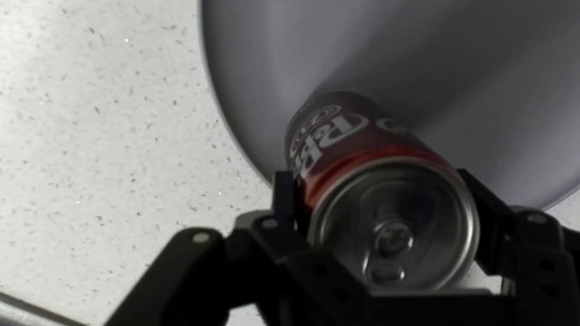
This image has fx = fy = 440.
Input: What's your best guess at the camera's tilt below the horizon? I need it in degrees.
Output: 64°
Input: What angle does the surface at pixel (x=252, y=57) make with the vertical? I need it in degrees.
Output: 75°
